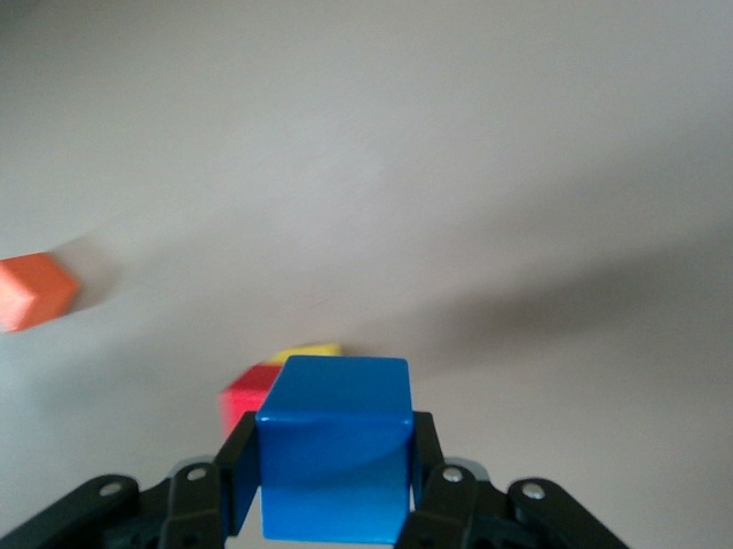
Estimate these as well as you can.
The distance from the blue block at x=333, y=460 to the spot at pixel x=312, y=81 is 283 mm.
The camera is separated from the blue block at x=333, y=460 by 141 mm.
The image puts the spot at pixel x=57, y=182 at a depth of 401 mm.
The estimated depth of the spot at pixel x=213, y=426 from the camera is 424 mm.
